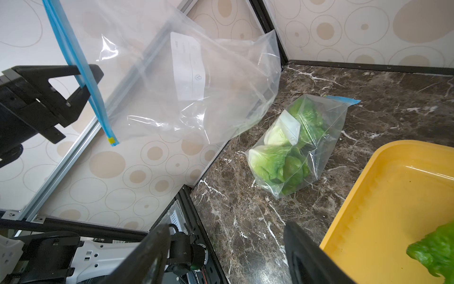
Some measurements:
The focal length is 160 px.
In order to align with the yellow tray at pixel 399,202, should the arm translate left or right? Right
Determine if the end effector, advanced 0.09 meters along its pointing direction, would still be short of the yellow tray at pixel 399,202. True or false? True
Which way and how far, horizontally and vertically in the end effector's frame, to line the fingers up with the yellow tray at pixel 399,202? Right by 0.337 meters / down by 0.151 meters
